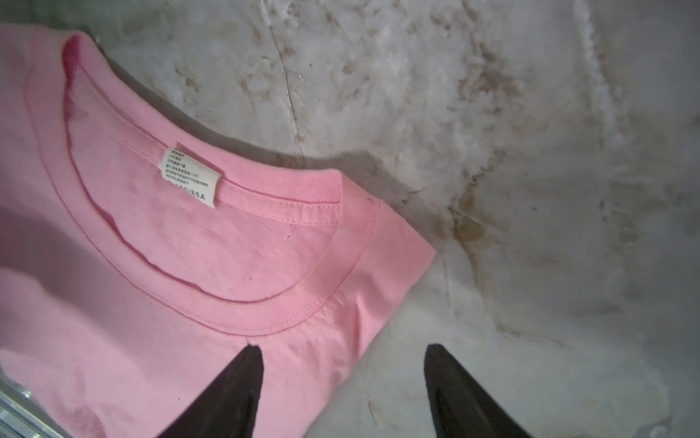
How far are you from the pink t-shirt at (144, 280)? Measure from the fingertips. Give it in mm. No need to be exact.
I'd put it at 133 mm.
